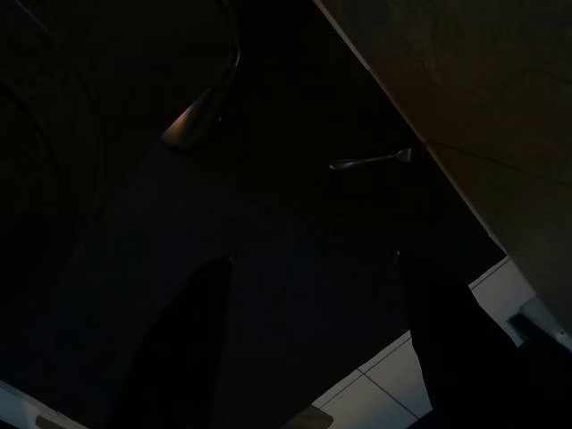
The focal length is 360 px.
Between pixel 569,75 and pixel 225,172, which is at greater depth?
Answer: Pixel 225,172.
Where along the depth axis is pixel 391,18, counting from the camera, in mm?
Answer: 319 millimeters.
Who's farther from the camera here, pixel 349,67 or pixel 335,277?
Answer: Pixel 335,277.
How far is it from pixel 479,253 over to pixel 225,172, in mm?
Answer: 482 millimeters.
